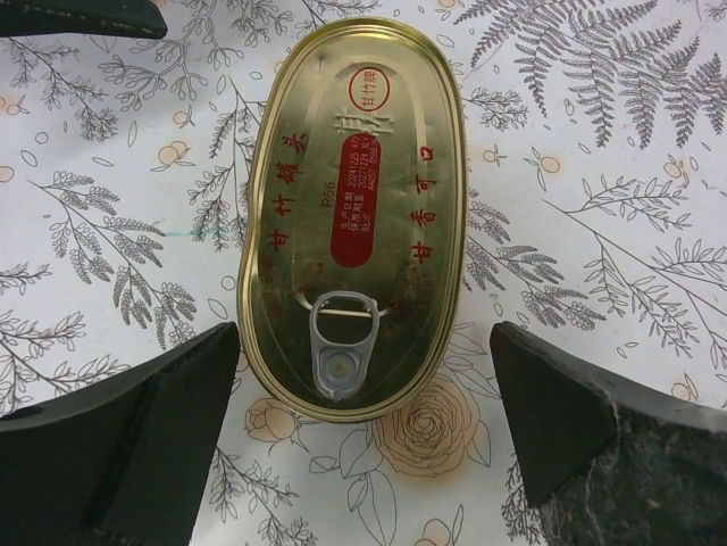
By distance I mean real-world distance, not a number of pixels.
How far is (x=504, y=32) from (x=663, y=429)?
8.53 inches

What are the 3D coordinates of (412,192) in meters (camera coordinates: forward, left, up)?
(0.150, -0.015, 0.029)

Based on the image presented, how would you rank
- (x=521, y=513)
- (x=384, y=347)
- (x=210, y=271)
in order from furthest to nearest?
(x=210, y=271)
(x=521, y=513)
(x=384, y=347)

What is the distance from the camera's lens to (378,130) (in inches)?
6.21

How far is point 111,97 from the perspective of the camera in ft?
0.686

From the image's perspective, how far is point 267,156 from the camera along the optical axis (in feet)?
0.494

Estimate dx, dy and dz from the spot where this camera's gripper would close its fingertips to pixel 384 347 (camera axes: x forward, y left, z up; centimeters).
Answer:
(-1.6, -0.6, -0.2)

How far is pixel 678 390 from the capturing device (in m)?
0.169

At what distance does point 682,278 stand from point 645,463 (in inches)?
5.80

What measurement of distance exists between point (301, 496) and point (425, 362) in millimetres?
71

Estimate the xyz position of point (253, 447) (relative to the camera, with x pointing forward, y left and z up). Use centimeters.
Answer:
(16.2, 4.2, -6.2)

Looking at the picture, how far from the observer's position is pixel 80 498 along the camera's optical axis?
0.068 metres

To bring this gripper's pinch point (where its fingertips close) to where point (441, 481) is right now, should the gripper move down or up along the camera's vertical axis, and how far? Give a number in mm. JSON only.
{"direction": "down", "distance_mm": 54}

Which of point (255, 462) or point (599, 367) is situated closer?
point (599, 367)

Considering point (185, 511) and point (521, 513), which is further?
point (521, 513)

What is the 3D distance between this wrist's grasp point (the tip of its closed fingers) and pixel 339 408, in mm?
30

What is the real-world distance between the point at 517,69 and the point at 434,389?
15.8 centimetres

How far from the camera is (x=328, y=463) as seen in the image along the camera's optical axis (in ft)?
0.527

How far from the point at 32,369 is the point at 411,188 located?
0.525ft

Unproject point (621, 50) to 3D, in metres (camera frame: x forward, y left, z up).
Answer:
(0.219, -0.127, 0.114)

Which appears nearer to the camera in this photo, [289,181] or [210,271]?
[289,181]

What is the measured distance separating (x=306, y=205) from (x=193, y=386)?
6.7 centimetres

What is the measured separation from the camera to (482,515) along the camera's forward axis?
15.5 centimetres

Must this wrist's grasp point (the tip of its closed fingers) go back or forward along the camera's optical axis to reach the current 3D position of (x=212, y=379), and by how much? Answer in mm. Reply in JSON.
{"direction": "back", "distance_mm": 24}

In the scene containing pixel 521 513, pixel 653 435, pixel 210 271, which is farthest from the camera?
pixel 210 271

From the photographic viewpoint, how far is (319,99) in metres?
0.160

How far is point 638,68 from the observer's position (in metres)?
0.216
